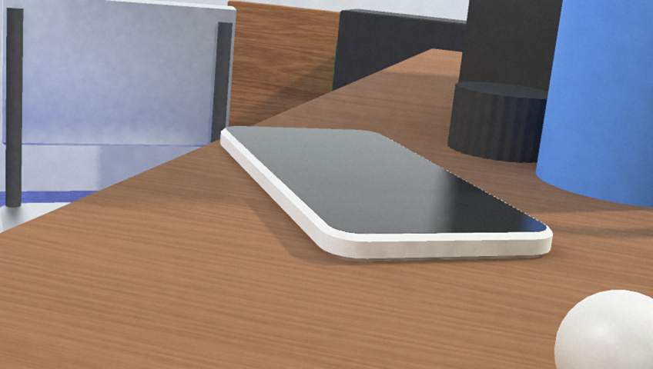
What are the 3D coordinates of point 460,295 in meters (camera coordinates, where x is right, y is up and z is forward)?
(0.035, -0.029, 0.227)

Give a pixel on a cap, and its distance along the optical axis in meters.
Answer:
(497, 121), 0.401 meters

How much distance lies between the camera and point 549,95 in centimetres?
37.3

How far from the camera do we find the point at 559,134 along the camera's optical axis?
36.1cm

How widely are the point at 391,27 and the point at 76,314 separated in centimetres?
203.1

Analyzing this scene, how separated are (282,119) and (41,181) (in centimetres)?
308.8

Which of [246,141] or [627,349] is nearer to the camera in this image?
[627,349]

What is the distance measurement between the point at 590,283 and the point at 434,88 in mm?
409

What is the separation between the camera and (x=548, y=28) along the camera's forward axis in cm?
47.7

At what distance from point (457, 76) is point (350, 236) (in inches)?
20.38

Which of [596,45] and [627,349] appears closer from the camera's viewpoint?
[627,349]

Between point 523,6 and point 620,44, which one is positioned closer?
point 620,44

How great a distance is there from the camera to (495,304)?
22.4 centimetres

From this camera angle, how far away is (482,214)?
0.277 m

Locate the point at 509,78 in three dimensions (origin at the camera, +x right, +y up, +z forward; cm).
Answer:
(10.6, 6.1, 50.3)

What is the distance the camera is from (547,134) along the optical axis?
14.60 inches

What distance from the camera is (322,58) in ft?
9.077

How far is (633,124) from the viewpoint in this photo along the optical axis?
0.338 m
